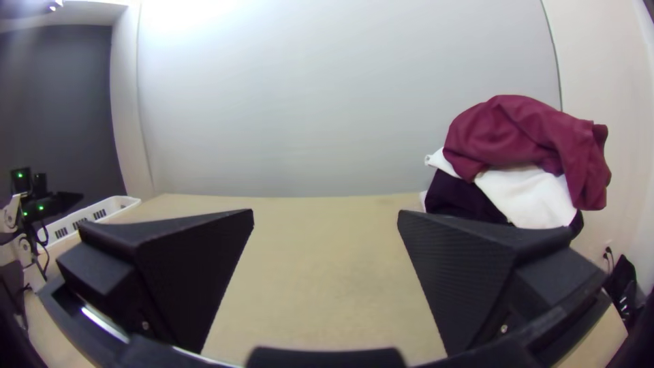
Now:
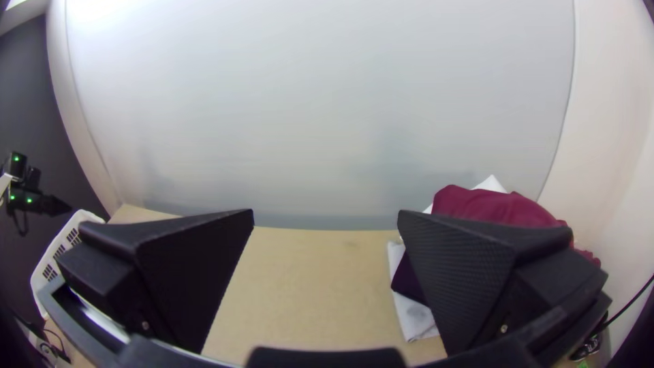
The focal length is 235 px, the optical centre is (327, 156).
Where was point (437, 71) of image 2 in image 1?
[443, 64]
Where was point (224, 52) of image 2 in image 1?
[288, 59]
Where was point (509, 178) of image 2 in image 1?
hidden
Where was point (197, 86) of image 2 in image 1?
[262, 85]
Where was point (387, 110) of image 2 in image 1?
[410, 97]
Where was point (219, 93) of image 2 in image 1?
[280, 90]
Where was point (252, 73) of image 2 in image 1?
[308, 73]
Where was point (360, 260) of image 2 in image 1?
[395, 208]
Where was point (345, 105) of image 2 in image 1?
[378, 95]
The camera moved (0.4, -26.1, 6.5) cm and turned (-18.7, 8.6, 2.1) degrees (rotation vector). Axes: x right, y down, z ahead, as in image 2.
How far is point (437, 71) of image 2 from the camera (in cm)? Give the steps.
In image 1: (443, 64)
Lens distortion: too large to triangulate
Depth by eye ~ 41.5 cm
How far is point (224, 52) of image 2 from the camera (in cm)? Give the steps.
In image 1: (288, 59)
Lens distortion: too large to triangulate
Depth by eye ~ 45.6 cm
